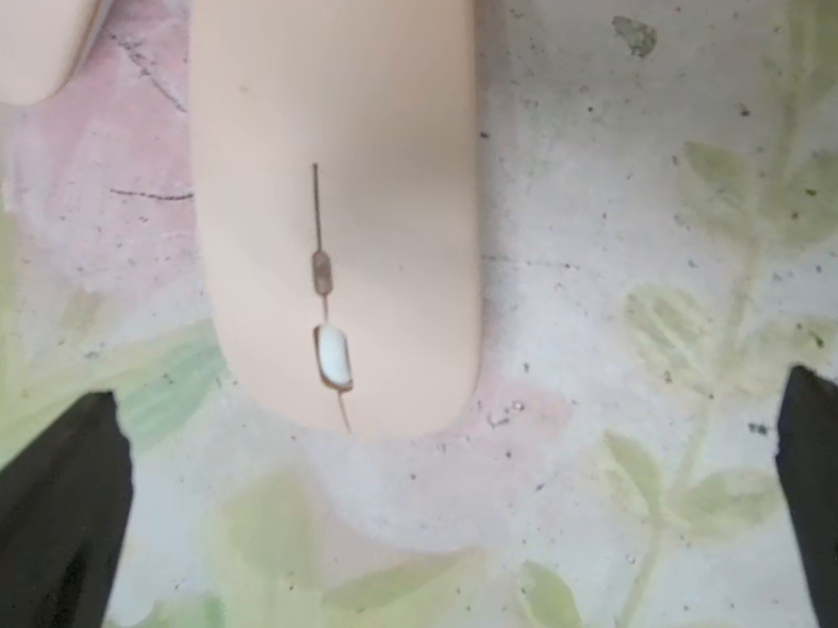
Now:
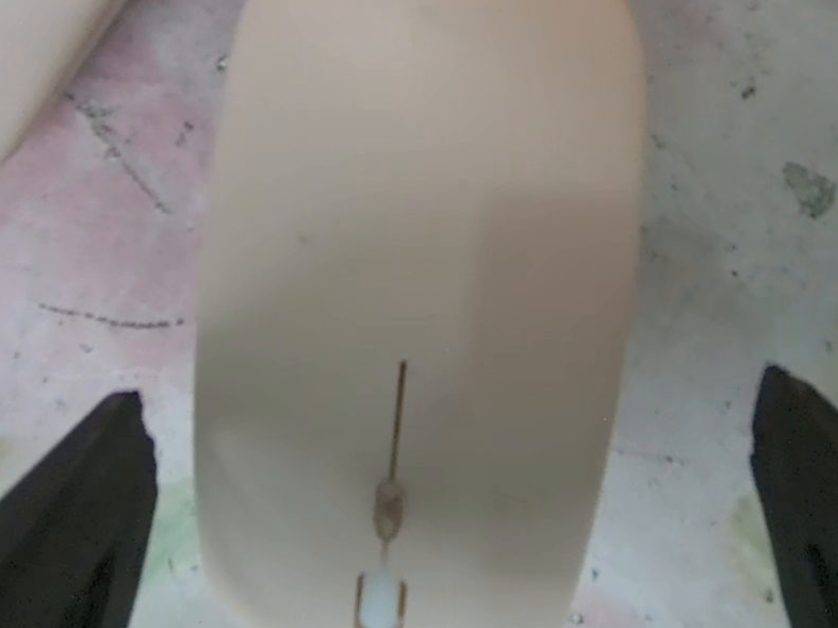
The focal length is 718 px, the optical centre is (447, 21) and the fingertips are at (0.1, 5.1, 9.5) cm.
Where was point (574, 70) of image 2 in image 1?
out of view
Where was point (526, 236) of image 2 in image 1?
[389, 73]
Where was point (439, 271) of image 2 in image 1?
[333, 102]
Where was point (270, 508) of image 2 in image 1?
[249, 289]
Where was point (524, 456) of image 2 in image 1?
[409, 229]
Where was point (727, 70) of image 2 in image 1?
out of view
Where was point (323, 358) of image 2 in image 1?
[263, 171]
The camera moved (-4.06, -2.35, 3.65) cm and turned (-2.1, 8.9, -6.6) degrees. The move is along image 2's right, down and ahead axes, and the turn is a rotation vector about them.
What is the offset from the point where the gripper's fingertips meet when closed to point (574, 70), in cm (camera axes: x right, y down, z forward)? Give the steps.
Same point in image 1: out of view, so can't triangulate
Depth ≈ 9.1 cm
Right of the camera = (x - centre x) * depth / focal length = (574 - 447) * 9.1 / 718 = 1.6 cm
Down from the camera = (y - centre y) * depth / focal length = (70 - 21) * 9.1 / 718 = 0.6 cm
Offset = (right, down, depth) - fingertips = (1.6, 0.6, 9.1) - (0.1, 5.1, 9.5) = (1.5, -4.5, -0.4) cm
Between the fingers? no
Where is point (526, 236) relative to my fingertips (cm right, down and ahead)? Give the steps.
Same point in image 1: (389, 73)
Lens distortion: small
With the camera's turn undone = (389, 73) rotated by (2.1, -8.9, 6.6) degrees = (271, 34)
Parallax in x = 271 - 526 = -255 px
Pixels from centre = 271 - 447 = -176 px
Depth = (focal length * move right - pixels from centre * move ahead) / parallax = (718 * (-4.06) - (-176) * 3.65) / (-255) = (-2915.08 - (-642.4)) / (-255) = -2272.68 / (-255) = 8.9 cm
Right of the camera ≈ 1.0 cm
Down from the camera ≈ 2.5 cm
Offset = (right, down, depth) - fingertips = (1.0, 2.5, 8.9) - (0.1, 5.1, 9.5) = (0.9, -2.6, -0.6) cm
Between the fingers? no
